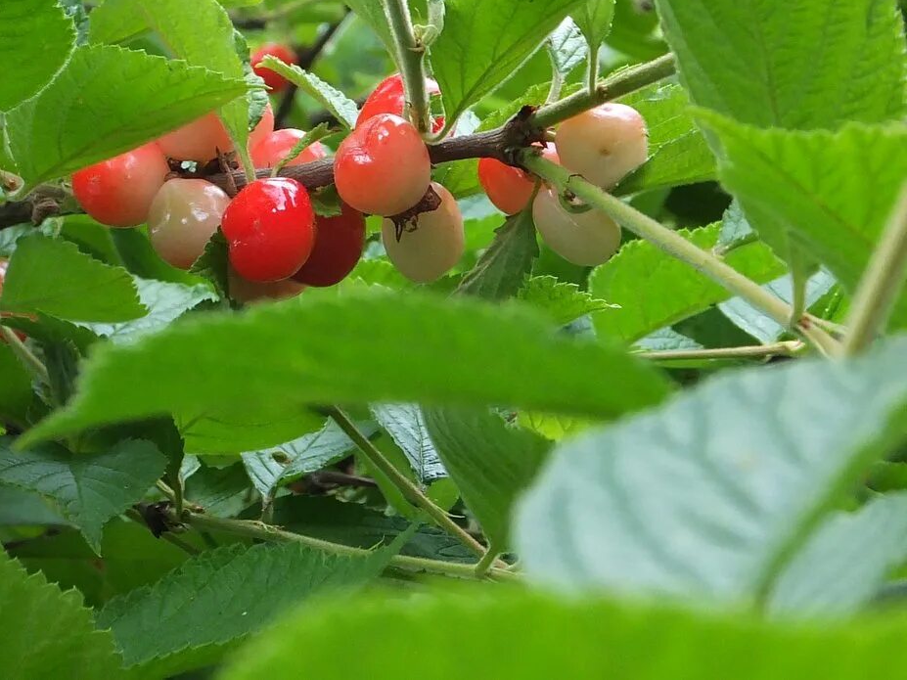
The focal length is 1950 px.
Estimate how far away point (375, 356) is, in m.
0.158
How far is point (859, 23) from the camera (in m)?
0.195
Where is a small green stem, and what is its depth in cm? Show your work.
Position in the image: (402, 481)
Opposite edges: (328, 410), (480, 554)
Apparent span = √((480 - 328)² + (554 - 410)²) = 209 px
Physical span ≈ 2.7 cm
Distance = focal length · physical span / apparent span = 1950 · 2.7 / 209 = 25.2 cm
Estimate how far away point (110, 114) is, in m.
0.241
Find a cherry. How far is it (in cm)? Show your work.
Position in the image: (383, 165)
Opposite edges: (361, 212), (404, 120)
Apparent span = √((404 - 361)² + (212 - 120)²) = 102 px
Physical span ≈ 1.2 cm
Distance = focal length · physical span / apparent span = 1950 · 1.2 / 102 = 22.9 cm
